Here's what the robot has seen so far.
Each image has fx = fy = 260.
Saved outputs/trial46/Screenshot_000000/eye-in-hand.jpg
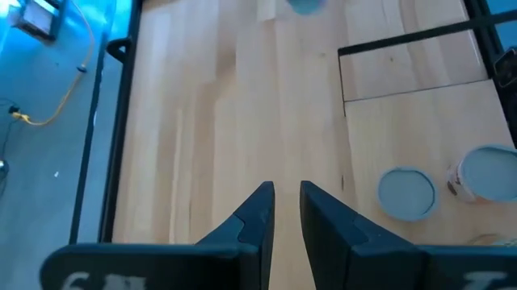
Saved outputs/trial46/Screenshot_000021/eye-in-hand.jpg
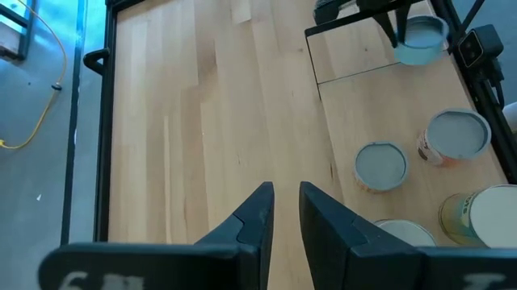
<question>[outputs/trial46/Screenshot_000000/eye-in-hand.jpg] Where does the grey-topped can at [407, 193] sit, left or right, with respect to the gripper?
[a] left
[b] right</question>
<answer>b</answer>
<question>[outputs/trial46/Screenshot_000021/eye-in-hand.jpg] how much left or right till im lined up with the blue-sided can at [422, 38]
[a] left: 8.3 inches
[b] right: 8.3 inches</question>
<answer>b</answer>
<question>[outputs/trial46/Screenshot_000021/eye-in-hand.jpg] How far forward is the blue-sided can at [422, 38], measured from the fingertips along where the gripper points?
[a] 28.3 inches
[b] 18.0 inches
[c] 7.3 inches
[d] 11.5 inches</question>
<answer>d</answer>
